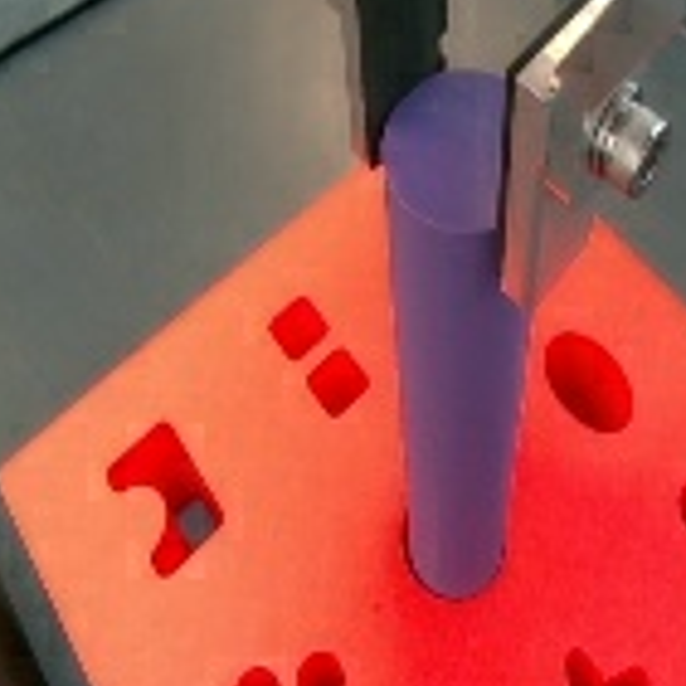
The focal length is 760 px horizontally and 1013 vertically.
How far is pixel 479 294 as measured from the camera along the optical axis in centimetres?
14.8

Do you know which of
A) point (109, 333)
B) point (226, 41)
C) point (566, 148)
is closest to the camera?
point (566, 148)

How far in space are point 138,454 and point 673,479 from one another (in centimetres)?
19.3

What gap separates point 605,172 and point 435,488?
10.0 cm

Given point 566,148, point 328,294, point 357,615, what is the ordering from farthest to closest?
point 328,294 > point 357,615 > point 566,148

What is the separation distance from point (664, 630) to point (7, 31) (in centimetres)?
41.8

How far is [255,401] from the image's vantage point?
0.938 feet

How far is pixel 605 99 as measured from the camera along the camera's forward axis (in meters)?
0.11

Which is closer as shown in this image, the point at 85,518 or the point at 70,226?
the point at 85,518

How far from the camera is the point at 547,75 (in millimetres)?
109

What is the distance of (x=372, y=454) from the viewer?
272 mm

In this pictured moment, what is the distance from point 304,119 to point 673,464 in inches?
9.56

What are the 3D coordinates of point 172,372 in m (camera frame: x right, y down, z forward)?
(-0.064, 0.008, 0.295)

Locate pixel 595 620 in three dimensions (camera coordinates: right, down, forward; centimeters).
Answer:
(8.2, 6.8, 23.9)

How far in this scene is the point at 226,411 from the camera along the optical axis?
285 mm

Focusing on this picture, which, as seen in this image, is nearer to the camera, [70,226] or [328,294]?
[328,294]

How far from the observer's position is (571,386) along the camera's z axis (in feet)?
0.99

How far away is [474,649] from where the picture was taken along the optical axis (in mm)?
239

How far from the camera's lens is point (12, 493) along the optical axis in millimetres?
279

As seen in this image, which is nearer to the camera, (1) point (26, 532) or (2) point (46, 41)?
(1) point (26, 532)

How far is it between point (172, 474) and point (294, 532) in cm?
6.7

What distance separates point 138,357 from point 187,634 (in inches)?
3.41

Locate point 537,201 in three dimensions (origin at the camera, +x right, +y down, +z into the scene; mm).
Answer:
(31, -17, 119)
